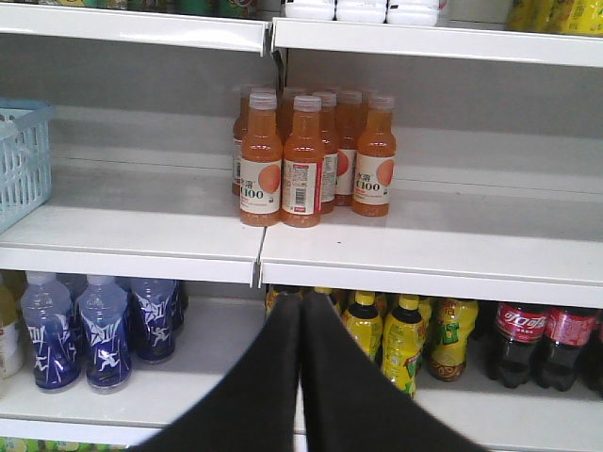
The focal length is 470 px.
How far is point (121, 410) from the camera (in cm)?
75.0
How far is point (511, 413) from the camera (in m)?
0.792
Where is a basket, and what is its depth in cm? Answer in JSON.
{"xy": [24, 118], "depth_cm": 63.9}
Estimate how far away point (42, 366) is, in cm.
75.3
